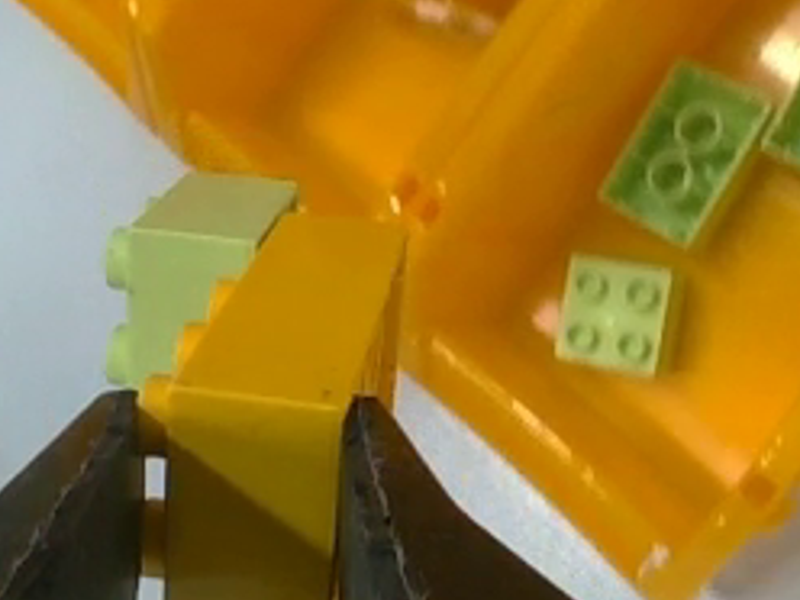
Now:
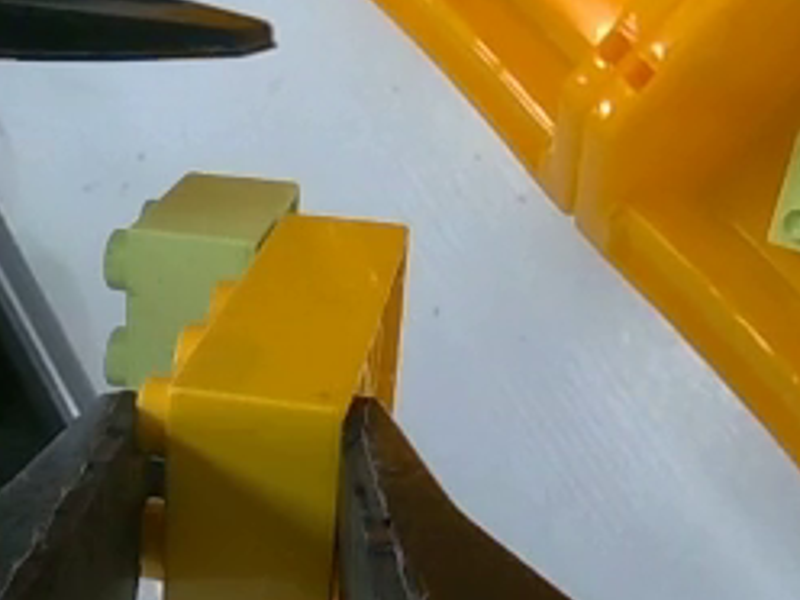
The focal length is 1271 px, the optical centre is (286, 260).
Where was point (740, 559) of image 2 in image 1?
out of view
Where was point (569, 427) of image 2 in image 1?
hidden
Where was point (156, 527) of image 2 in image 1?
on the gripper
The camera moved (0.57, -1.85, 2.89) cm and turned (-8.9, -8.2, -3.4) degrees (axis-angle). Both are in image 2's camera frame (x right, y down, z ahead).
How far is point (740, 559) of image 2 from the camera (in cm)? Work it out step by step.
In image 1: out of view, so can't triangulate
Estimated depth ≈ 37.4 cm
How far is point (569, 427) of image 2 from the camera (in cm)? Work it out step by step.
In image 1: hidden, so can't triangulate
Estimated depth ≈ 40.9 cm
